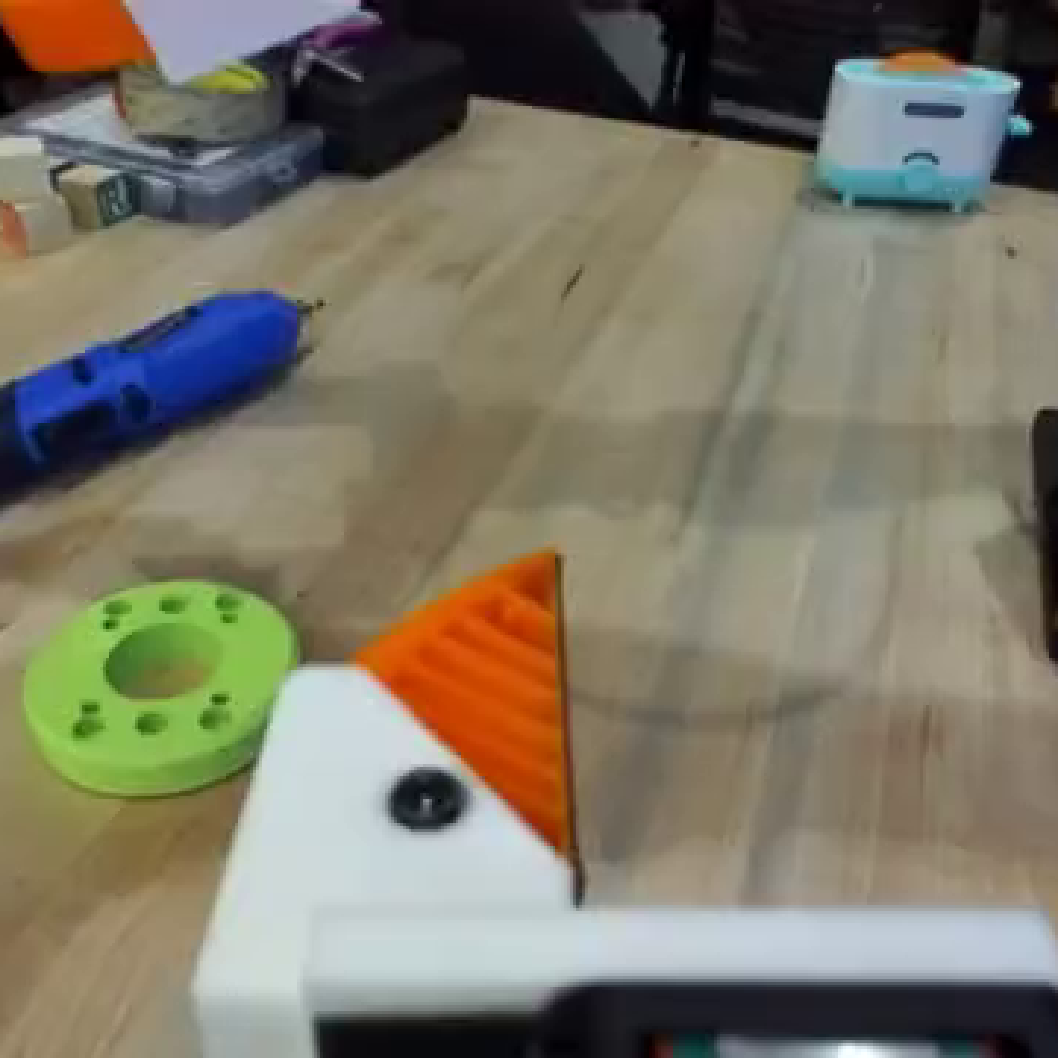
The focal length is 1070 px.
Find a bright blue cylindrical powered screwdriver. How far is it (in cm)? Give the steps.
Location: (210, 354)
Opposite edges: (81, 354), (120, 446)
Apparent size = sqrt((120 - 81)**2 + (446 - 354)**2) = 100 px
Physical size ~ 4.3 cm
Depth = focal length * physical size / apparent size = 1070 * 4.3 / 100 = 46.0 cm
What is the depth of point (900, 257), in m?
0.740
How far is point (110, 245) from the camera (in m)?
0.664
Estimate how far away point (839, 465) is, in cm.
52.4
